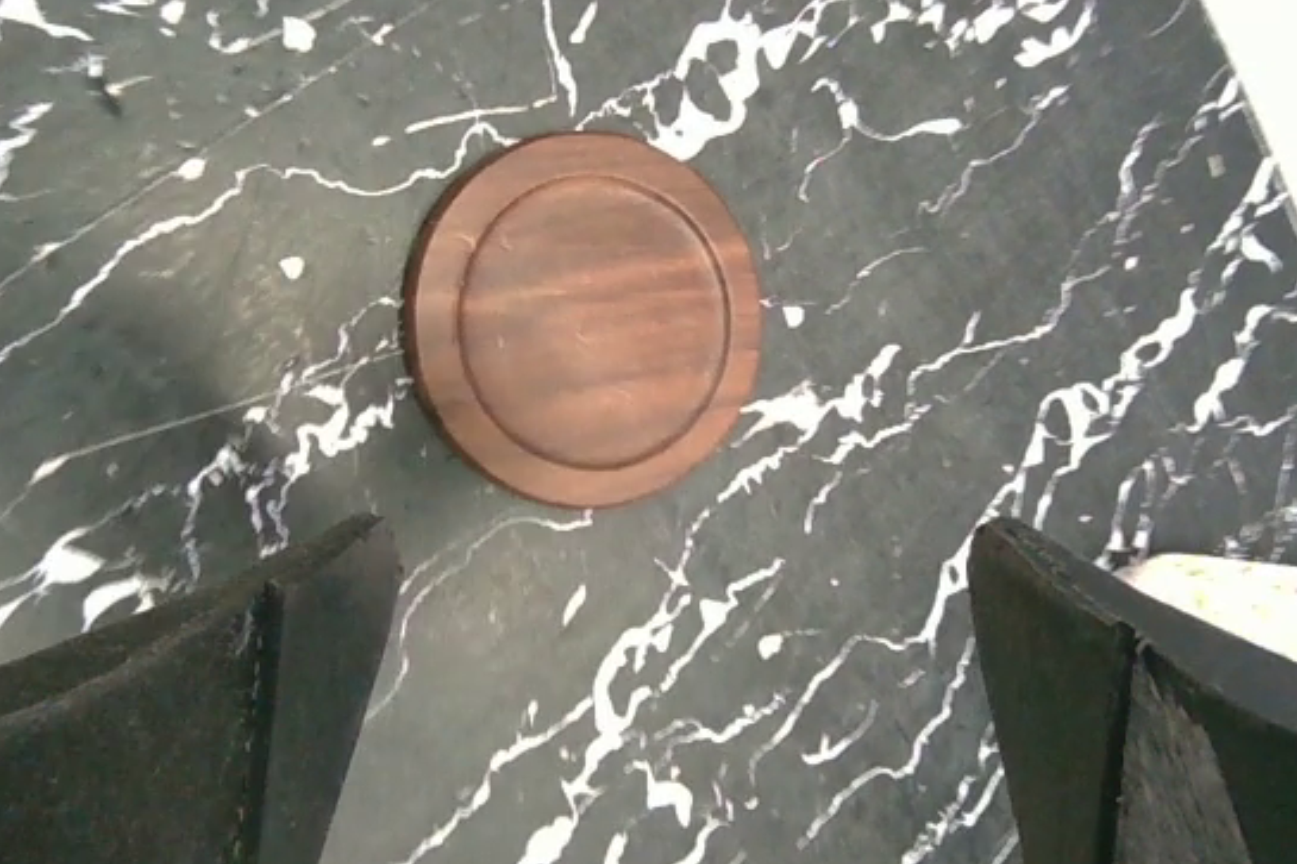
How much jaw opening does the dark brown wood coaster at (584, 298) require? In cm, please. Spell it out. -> nine centimetres
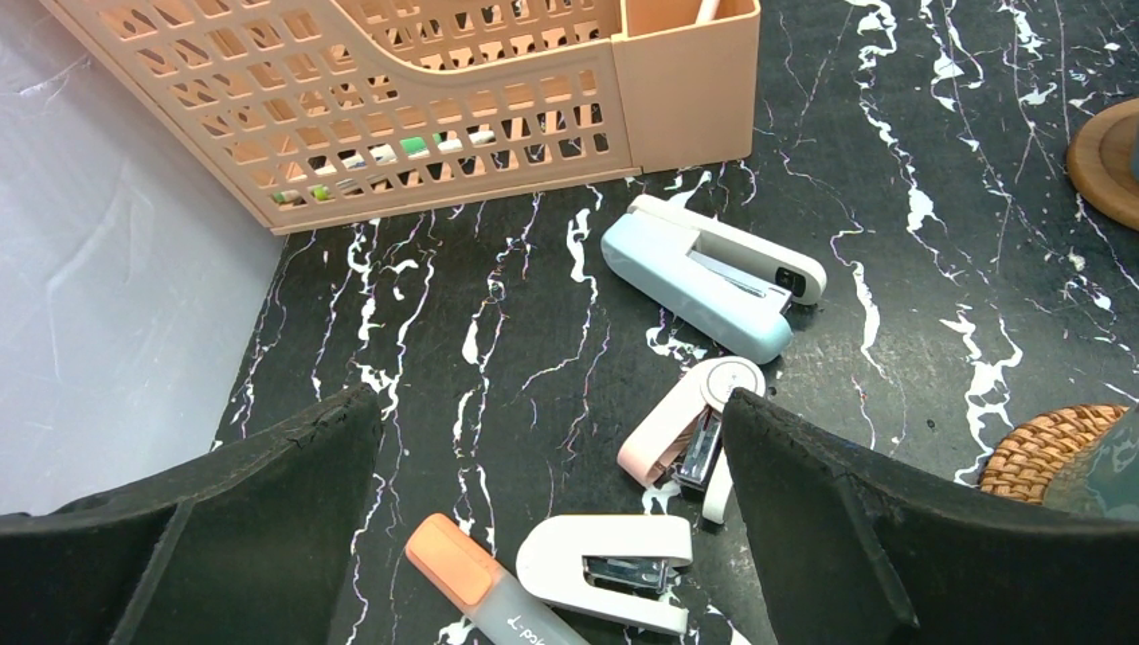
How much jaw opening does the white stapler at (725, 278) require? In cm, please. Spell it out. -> five centimetres
